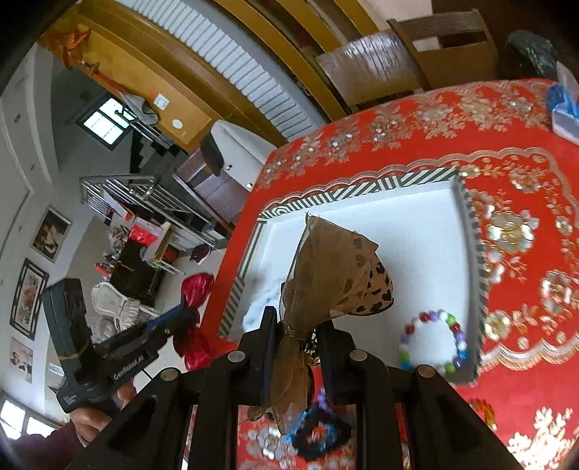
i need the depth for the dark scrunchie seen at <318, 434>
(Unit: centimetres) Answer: Approx. 18 cm.
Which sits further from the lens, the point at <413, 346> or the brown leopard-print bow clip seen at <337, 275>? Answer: The point at <413, 346>.
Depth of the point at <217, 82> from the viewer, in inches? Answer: Approx. 30 in.
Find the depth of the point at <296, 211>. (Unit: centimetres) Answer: Approx. 36 cm.
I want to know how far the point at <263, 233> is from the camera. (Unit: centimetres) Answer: Approx. 39 cm.
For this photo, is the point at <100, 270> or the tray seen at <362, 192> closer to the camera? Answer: The tray seen at <362, 192>.
